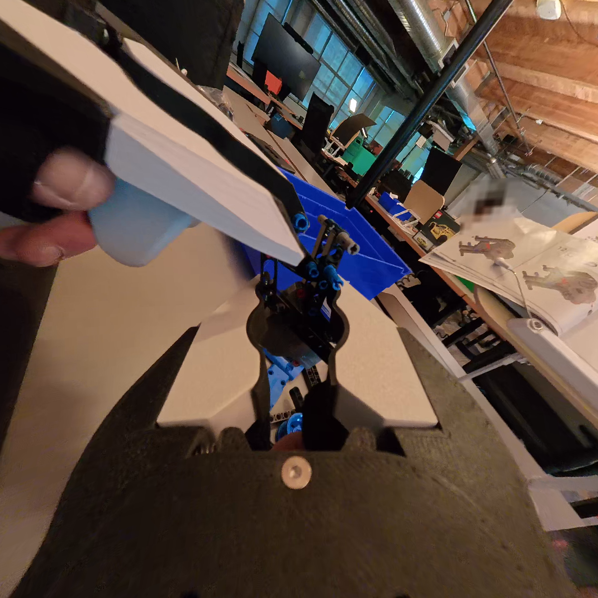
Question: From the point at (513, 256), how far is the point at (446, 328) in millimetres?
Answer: 3078 millimetres.

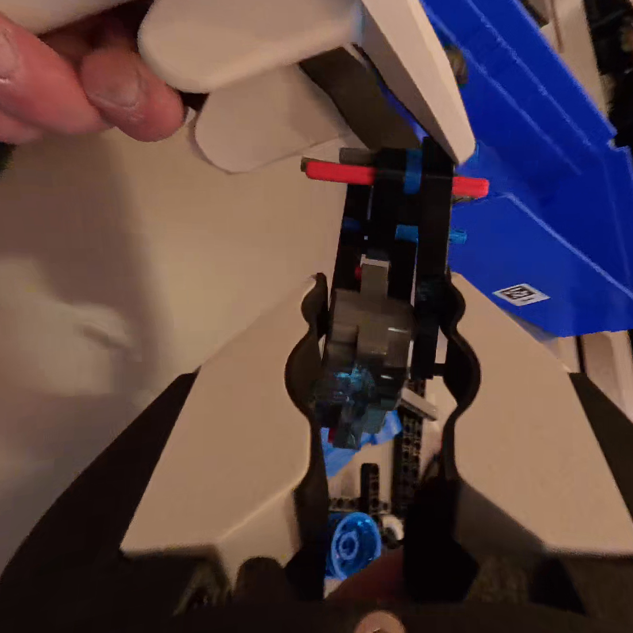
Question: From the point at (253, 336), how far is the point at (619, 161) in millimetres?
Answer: 519 millimetres.

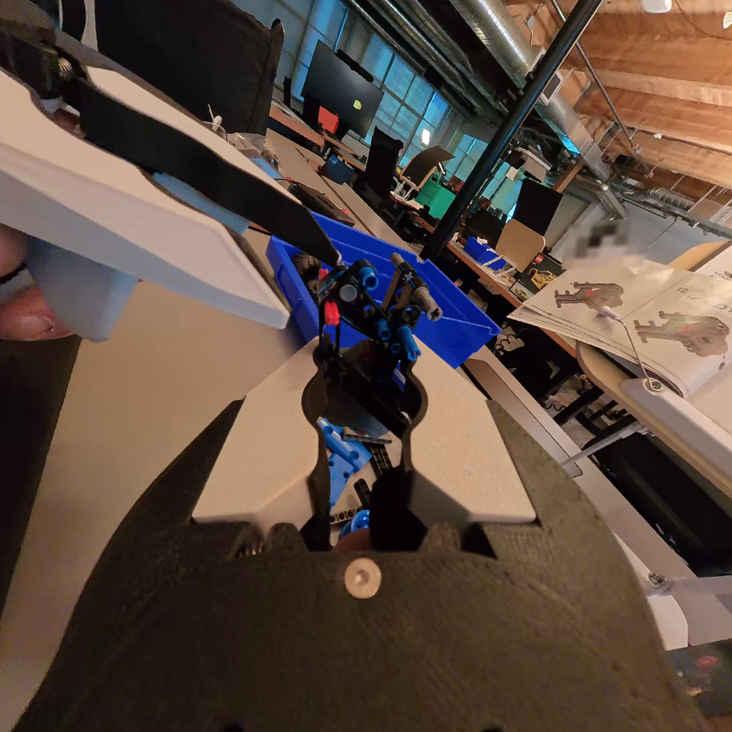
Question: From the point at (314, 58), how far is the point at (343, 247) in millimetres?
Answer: 5634 millimetres.

